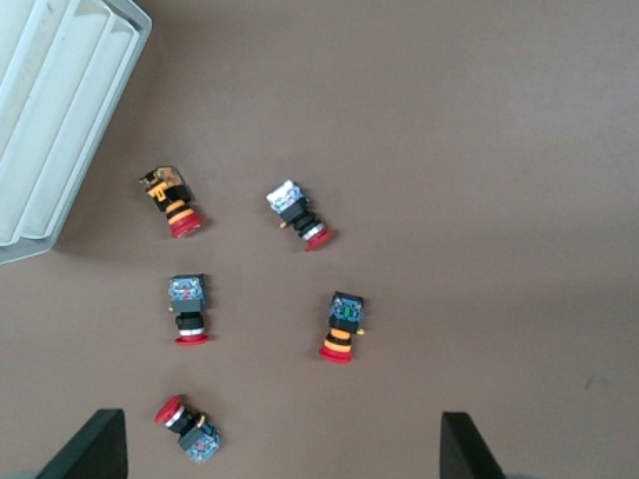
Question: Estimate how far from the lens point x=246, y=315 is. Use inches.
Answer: 25 in, roughly.

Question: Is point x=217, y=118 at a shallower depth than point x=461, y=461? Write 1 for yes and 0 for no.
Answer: 0

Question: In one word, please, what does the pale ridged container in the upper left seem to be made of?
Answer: Plastic

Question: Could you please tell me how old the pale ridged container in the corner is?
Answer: I'm sorry, but its age can't be told from the photo.

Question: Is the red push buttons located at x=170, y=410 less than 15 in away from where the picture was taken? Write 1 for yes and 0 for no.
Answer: 0

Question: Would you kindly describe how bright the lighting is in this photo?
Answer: Fairly dim and soft.

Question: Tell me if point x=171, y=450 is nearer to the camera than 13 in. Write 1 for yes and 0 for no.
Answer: 0

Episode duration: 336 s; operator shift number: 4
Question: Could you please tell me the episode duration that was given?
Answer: The given episode duration is 336 s.

